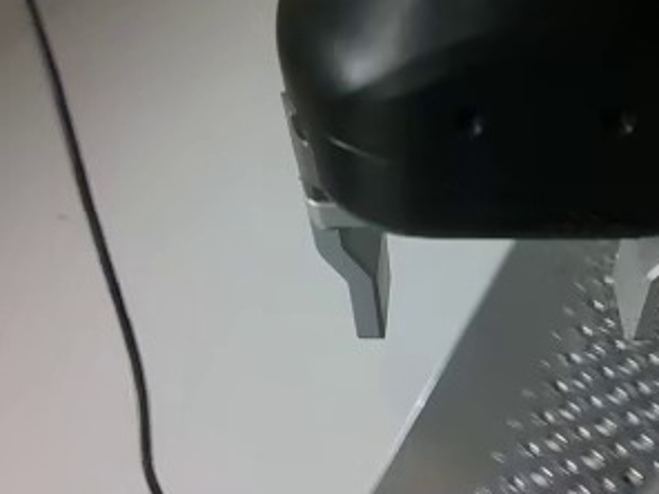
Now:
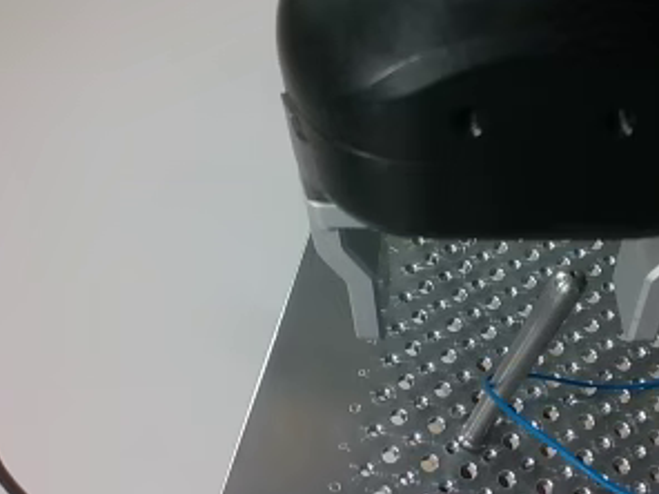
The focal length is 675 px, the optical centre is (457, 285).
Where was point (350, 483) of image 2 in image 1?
out of view
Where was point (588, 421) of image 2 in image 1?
out of view
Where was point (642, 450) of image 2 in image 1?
out of view
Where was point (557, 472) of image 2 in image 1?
out of view
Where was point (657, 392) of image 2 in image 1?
out of view
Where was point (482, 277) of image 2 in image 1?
[647, 382]
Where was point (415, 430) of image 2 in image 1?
out of view
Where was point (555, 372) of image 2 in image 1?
out of view
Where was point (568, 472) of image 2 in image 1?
out of view
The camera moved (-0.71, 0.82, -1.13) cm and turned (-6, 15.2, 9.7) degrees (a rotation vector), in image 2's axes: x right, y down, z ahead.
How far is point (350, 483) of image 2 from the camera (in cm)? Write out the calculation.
In image 1: out of view, so can't triangulate
Depth by eye ≈ 32.6 cm
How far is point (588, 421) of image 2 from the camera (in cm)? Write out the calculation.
In image 1: out of view, so can't triangulate
Depth by eye ≈ 37.1 cm
